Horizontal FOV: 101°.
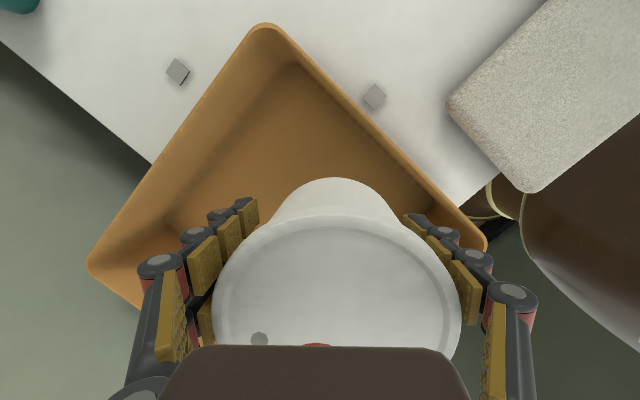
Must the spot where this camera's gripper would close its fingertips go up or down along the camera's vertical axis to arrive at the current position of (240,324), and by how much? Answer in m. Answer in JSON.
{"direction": "down", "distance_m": 0.032}

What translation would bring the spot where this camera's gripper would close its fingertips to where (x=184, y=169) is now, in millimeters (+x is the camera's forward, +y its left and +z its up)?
(168, 179, 60)

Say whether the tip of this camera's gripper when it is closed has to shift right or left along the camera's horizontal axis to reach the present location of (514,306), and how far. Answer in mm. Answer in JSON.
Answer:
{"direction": "right", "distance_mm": 56}

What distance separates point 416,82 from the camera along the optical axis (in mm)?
359

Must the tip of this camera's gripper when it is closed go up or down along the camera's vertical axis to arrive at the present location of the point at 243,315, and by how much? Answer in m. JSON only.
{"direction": "down", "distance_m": 0.027}

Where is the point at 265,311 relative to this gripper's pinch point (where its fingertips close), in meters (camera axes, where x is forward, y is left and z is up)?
(-0.055, 0.031, -0.025)

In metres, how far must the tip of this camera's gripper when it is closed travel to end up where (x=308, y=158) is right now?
0.242

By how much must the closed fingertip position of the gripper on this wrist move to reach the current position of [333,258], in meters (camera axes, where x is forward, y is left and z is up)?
(-0.064, 0.003, -0.001)

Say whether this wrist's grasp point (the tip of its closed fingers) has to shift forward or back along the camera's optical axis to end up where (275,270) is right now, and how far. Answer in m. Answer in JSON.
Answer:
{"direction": "back", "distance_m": 0.061}

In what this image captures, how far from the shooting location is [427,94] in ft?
1.189

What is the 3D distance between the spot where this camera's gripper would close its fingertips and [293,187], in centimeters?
24.9

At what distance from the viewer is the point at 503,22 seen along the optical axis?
0.333m

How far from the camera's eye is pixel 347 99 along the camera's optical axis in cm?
22.9

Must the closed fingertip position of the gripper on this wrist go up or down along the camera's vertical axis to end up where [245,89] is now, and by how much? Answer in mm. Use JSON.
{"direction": "up", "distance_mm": 147}

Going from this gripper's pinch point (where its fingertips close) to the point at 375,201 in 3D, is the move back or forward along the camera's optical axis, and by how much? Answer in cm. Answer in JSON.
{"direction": "back", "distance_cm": 2.3}

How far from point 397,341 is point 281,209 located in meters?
0.083

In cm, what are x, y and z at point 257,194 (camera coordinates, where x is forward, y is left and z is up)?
(41.4, 9.7, 0.9)

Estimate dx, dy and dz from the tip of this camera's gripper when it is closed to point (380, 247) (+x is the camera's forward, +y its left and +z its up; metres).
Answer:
(-0.067, -0.014, 0.004)

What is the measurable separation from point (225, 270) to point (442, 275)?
0.274 ft

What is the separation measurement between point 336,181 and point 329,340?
0.090m
